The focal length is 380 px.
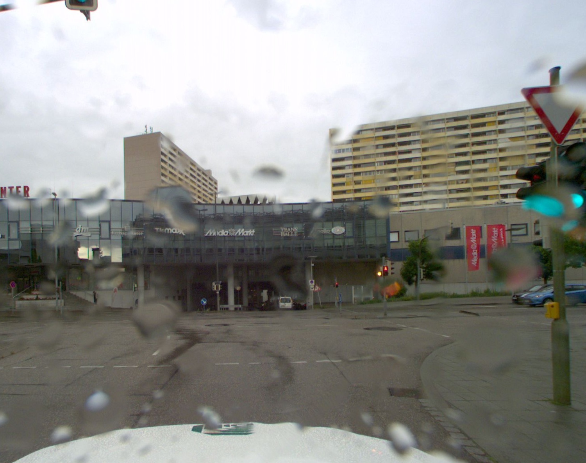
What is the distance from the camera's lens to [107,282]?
4258 centimetres

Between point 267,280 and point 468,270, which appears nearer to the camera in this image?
point 468,270

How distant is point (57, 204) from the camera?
37280mm

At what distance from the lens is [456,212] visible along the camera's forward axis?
54199mm

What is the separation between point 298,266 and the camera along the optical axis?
182ft

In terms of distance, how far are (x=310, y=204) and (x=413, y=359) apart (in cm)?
4028

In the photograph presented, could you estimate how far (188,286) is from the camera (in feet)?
183

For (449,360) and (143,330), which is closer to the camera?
(449,360)

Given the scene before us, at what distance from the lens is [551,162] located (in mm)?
5515

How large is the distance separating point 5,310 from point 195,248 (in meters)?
21.7

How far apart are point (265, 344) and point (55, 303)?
36104mm

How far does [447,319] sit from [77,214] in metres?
36.3

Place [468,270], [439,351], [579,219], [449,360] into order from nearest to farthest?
[449,360] < [439,351] < [579,219] < [468,270]

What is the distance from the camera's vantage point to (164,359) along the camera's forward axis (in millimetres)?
7946

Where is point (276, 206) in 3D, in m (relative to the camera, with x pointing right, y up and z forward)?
(-2.38, 2.93, 47.34)

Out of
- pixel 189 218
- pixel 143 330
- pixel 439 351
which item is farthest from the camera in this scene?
pixel 189 218

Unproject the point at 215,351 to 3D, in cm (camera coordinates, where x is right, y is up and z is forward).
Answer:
(-197, -298, 913)

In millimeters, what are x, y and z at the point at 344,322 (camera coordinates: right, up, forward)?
(2242, -4132, 17825)

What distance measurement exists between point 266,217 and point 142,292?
57.5ft

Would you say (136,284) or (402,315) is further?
(136,284)

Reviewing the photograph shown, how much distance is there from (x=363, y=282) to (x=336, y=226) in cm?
1098

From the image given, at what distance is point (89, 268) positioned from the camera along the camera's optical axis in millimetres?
41931

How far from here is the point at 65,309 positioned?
3598cm
